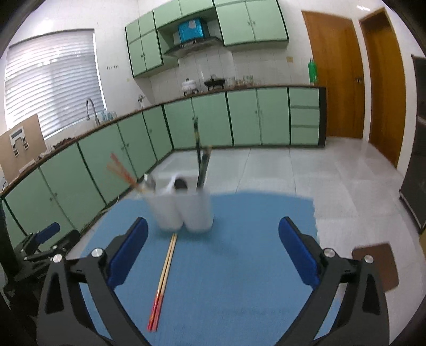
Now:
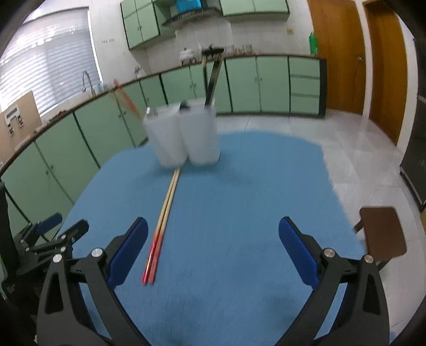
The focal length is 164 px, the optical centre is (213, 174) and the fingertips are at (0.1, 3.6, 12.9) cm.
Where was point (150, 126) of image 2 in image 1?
[149, 199]
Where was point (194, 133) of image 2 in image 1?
[187, 209]
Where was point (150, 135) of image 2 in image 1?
[149, 206]
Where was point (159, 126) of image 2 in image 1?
[157, 201]
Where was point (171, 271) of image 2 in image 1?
[169, 324]
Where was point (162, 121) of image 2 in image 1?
[160, 197]
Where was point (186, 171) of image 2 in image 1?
[182, 237]
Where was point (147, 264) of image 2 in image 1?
[151, 317]
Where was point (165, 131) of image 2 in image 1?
[162, 205]
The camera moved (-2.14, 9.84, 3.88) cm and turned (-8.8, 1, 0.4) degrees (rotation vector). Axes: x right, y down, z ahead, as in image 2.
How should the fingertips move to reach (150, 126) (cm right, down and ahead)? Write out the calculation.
Match in image 1: (149, 199)
Lens distortion: too large to triangulate
Depth by eye ≈ 29.8 cm
Right of the camera ≈ -12.5 cm
Down from the camera ≈ -9.6 cm
Offset = (right, down, depth) − fingertips = (-12.5, -9.6, 29.8) − (0.1, 3.6, 12.9) = (-12.6, -13.2, 16.9) cm
Between the fingers? no
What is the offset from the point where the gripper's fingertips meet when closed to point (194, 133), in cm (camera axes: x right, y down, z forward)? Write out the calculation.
Match in image 1: (187, 209)
Lens distortion: small
Without the rotation = (187, 209) rotated by (8.8, -1, -0.4) degrees = (185, 184)
Shift in y = 184 − 133 = 51 px
Pixels from centre = 184 − 174 = 10 px
Depth = (focal length × move down − pixels from centre × move ahead) / shift = (164 × 9.84 − 10 × 3.88) / 51 = (1613.76 − 38.8) / 51 = 1574.96 / 51 = 30.9 cm
Right of the camera ≈ -3.8 cm
Down from the camera ≈ -7.9 cm
Offset = (right, down, depth) − fingertips = (-3.8, -7.9, 30.9) − (0.1, 3.6, 12.9) = (-3.9, -11.5, 18.0) cm
Between the fingers? no
